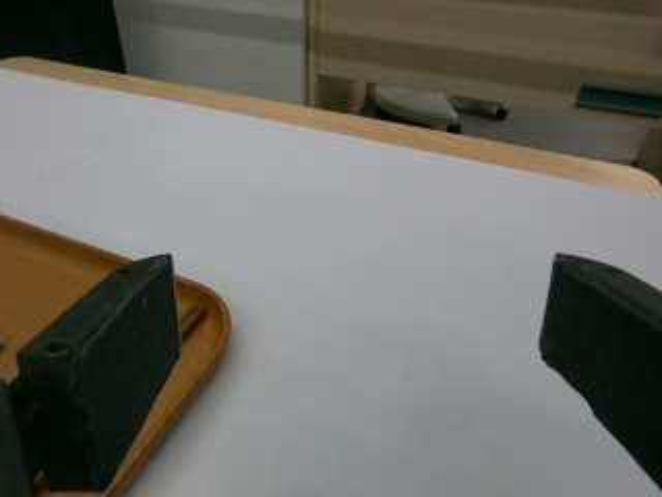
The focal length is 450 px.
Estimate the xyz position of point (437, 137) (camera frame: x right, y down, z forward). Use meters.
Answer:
(0.103, -0.107, 0.438)

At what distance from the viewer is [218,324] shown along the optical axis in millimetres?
205

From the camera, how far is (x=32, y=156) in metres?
0.34

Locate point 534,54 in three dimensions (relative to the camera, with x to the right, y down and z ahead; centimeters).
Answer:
(53.0, -50.4, 117.4)

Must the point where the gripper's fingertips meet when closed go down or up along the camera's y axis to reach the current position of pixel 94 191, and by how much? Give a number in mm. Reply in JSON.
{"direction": "up", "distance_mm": 48}

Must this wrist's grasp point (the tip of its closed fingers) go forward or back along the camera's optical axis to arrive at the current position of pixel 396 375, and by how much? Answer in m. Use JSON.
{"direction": "forward", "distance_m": 0.083}

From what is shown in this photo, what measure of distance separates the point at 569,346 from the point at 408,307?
5.44 inches

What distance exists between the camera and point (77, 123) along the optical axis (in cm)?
39.5

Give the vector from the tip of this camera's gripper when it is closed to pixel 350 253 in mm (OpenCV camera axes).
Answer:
(5, -5, 150)

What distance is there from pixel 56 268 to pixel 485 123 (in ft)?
6.50

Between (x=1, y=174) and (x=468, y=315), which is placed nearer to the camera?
(x=468, y=315)

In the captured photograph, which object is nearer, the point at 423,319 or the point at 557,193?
the point at 423,319

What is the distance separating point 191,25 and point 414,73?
2.472ft

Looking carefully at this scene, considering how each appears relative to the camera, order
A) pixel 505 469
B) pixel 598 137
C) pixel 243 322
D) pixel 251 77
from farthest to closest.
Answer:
pixel 598 137 → pixel 251 77 → pixel 243 322 → pixel 505 469

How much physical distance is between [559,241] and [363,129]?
23.3 centimetres

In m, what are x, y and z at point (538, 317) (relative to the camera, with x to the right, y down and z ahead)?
(0.104, 0.035, 0.227)

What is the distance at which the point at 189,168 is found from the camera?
33.7cm

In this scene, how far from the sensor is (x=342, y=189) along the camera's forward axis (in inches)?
12.55

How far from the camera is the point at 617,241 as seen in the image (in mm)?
282

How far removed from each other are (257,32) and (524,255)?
4.440 feet

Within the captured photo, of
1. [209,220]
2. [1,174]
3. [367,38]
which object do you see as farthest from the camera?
[367,38]

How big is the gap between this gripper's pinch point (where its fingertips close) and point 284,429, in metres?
0.09

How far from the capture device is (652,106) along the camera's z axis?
3.723ft

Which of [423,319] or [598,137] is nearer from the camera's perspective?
[423,319]

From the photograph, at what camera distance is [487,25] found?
1.18 metres

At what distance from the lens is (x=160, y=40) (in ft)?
5.06

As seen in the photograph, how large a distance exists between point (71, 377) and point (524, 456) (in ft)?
0.54
